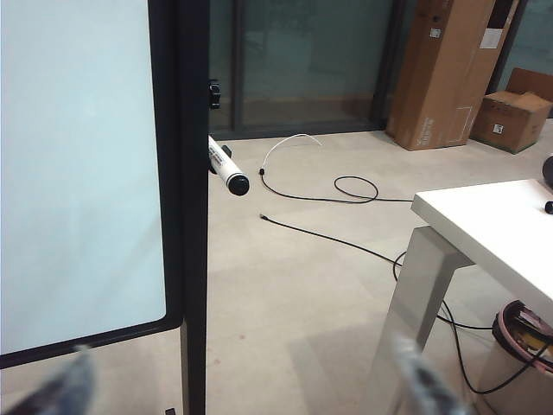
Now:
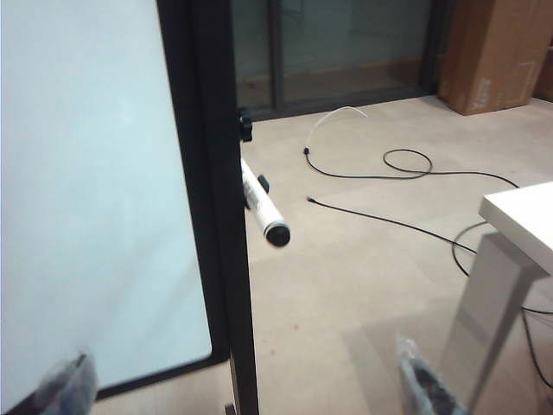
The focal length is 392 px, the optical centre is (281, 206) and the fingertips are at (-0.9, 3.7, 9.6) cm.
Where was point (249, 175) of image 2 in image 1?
[214, 144]
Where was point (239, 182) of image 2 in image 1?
[206, 141]
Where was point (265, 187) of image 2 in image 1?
[227, 153]
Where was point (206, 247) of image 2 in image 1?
[169, 199]
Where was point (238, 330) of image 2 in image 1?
[193, 293]
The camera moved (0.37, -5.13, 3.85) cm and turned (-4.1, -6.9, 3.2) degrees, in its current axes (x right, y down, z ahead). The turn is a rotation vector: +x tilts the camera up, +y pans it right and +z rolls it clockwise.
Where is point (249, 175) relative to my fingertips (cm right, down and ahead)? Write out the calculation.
In image 1: (214, 144)
Lens distortion: small
With the camera's turn undone = (214, 144) rotated by (4.1, 6.9, -3.2) degrees = (257, 118)
Disparity in y = 118 - 175 = -57 px
Pixels from centre = 118 - 206 = -88 px
Depth = (focal length * move down - pixels from centre * move ahead) / disparity = (392 * (-5.13) - (-88) * 3.85) / (-57) = (-2010.96 - (-338.8)) / (-57) = -1672.16 / (-57) = 29.3 cm
Right of the camera = (x - centre x) * depth / focal length = (249 - 281) * 29.3 / 392 = -2.4 cm
Down from the camera = (y - centre y) * depth / focal length = (175 - 206) * 29.3 / 392 = -2.3 cm
From the fingertips = (right, down, depth) - fingertips = (-2.4, -2.3, 29.3) - (-0.9, 3.7, 9.6) = (-1.5, -6.0, 19.7) cm
If I closed now, would that point be between the fingertips? no
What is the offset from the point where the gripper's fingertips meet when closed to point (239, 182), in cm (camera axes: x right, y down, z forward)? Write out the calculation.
In image 1: (206, 141)
Lens distortion: small
With the camera's turn undone = (206, 141) rotated by (4.1, 6.9, -3.2) degrees = (249, 116)
Disparity in y = 116 - 182 = -66 px
Pixels from centre = 116 - 206 = -90 px
Depth = (focal length * move down - pixels from centre * move ahead) / disparity = (392 * (-5.13) - (-90) * 3.85) / (-66) = (-2010.96 - (-346.5)) / (-66) = -1664.46 / (-66) = 25.2 cm
Right of the camera = (x - centre x) * depth / focal length = (239 - 281) * 25.2 / 392 = -2.7 cm
Down from the camera = (y - centre y) * depth / focal length = (182 - 206) * 25.2 / 392 = -1.5 cm
From the fingertips = (right, down, depth) - fingertips = (-2.7, -1.5, 25.2) - (-0.9, 3.7, 9.6) = (-1.8, -5.2, 15.6) cm
If I closed now, would that point be between the fingertips? no
